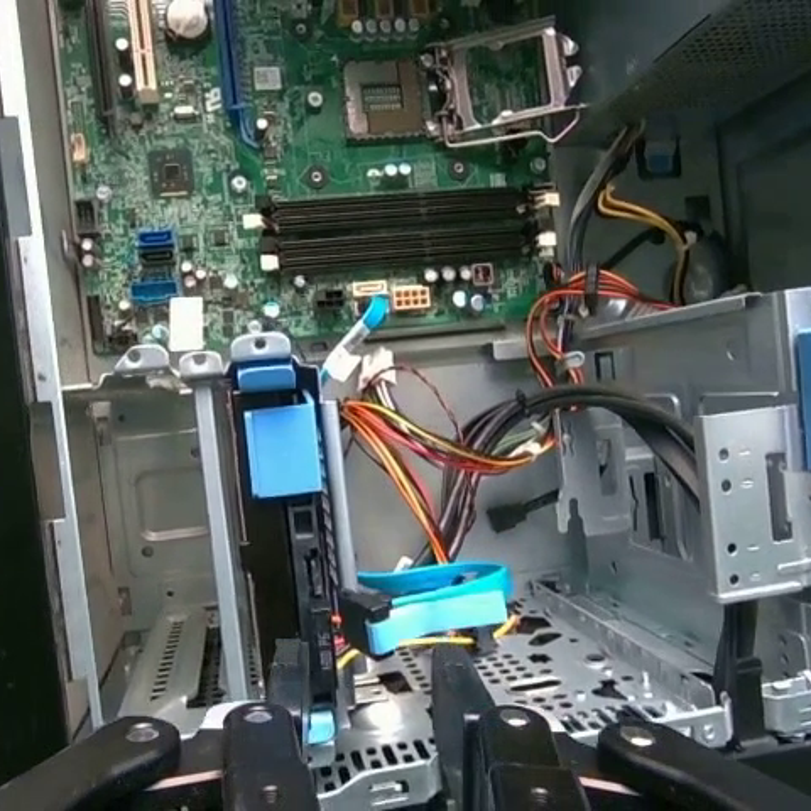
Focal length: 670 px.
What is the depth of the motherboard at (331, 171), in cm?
34.1
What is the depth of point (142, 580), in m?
0.342
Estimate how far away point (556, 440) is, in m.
0.309
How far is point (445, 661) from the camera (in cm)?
14.2
